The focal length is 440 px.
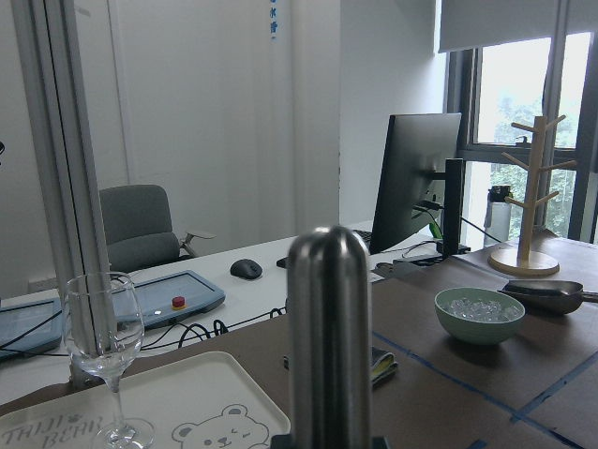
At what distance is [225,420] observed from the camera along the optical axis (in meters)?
0.528

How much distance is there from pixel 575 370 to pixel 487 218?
0.755 metres

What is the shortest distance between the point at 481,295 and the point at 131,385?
57.1 cm

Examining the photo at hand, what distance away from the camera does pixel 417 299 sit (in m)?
0.858

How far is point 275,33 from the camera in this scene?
2503 mm

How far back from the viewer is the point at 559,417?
523 millimetres

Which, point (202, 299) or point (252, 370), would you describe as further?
point (202, 299)

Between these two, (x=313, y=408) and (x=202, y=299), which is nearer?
(x=313, y=408)

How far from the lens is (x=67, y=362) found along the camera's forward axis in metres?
0.853

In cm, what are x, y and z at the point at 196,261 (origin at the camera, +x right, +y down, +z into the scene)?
(-33.1, 11.8, 140.9)

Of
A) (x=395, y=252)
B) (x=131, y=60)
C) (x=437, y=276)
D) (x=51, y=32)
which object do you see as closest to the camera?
(x=51, y=32)

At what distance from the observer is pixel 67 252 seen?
55.9 cm

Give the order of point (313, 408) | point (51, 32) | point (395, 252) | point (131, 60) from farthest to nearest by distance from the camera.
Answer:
point (131, 60), point (395, 252), point (51, 32), point (313, 408)

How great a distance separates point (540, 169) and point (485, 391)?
1.941 ft

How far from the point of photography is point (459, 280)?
3.097 ft

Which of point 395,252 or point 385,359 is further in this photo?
point 395,252

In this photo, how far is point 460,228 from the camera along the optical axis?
3.832ft

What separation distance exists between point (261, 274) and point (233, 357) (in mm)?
612

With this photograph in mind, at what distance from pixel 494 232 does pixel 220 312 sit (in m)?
0.828

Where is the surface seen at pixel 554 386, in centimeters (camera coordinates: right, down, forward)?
(34.3, 21.8, 58.2)

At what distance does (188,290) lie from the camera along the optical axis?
1.117 meters

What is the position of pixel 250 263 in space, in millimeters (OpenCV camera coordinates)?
(-141, 115, 1276)

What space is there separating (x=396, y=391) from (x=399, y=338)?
0.141 m
